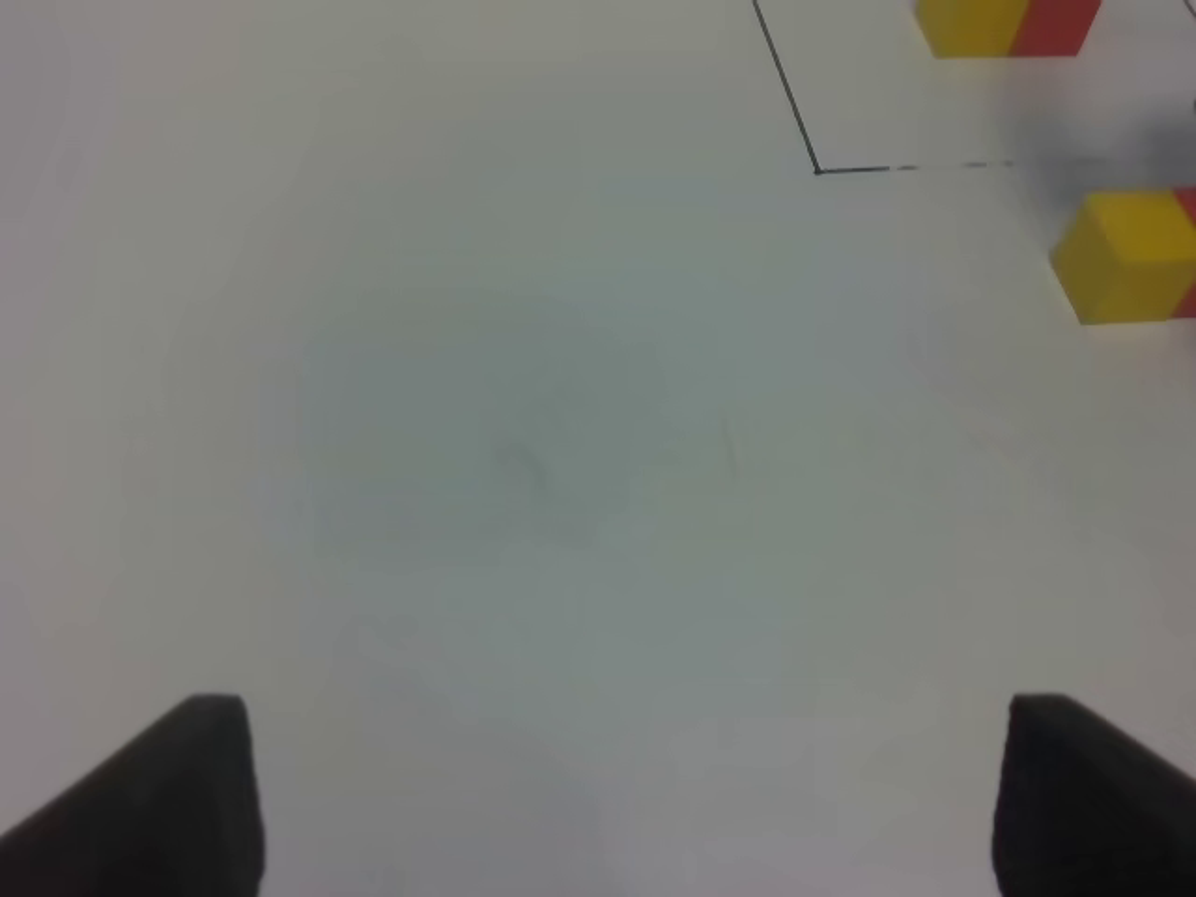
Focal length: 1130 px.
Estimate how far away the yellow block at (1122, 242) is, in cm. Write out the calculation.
True size ≈ 5.4 cm
Opposite edges: (1121, 191), (1126, 321)
Size in pixels = √((1126 − 1121)² + (321 − 191)²) = 130 px
Distance = focal length × true size / size in pixels = 1130 × 5.4 / 130 = 46.9 cm
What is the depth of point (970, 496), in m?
0.434
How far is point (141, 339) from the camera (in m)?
0.468
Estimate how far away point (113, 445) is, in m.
0.437
